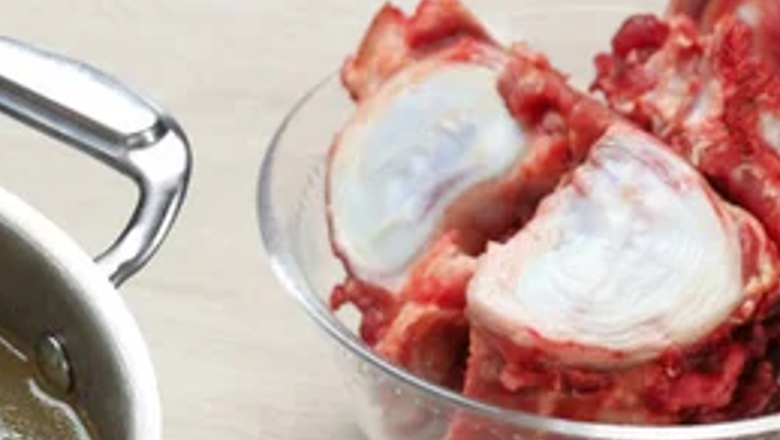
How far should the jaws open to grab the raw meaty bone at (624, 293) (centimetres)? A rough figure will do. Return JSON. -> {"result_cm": 7}
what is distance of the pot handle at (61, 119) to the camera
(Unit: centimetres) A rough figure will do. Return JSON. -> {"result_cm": 95}
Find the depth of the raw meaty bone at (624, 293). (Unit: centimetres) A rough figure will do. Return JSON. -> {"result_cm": 95}
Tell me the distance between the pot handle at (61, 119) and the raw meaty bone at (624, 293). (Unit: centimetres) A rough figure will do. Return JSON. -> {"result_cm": 15}
